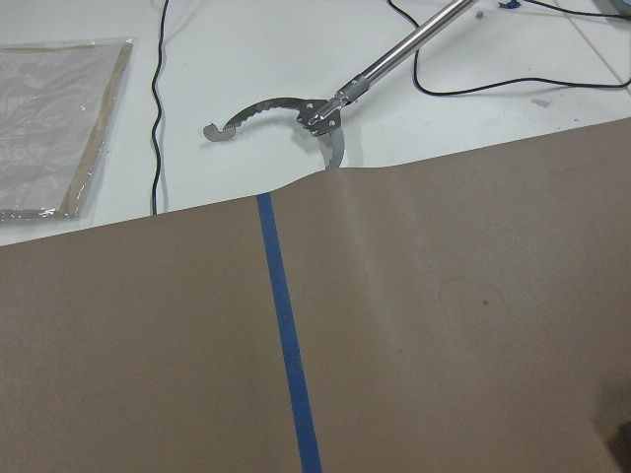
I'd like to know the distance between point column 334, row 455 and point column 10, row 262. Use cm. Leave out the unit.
25.6
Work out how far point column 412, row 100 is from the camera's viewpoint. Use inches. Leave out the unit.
20.4
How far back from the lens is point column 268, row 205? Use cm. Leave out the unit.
32.6
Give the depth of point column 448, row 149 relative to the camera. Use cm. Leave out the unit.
47.6
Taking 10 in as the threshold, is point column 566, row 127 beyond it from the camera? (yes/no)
Yes.
